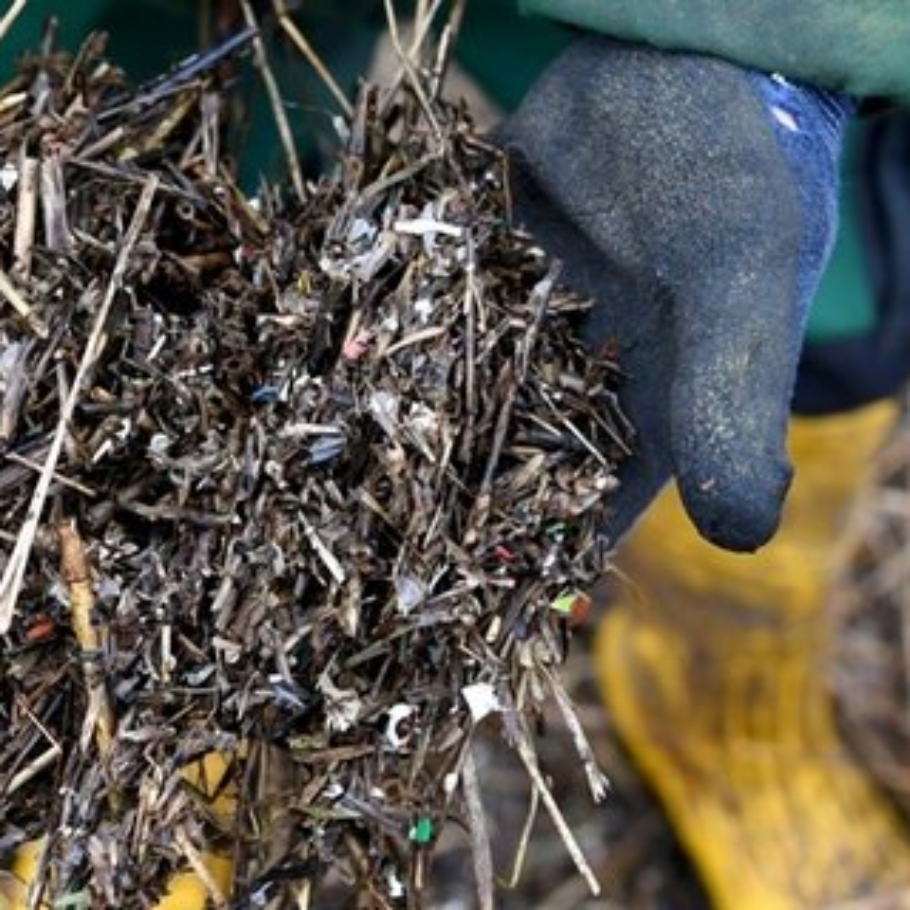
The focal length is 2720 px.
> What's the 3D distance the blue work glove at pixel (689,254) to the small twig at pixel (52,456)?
16.5 cm
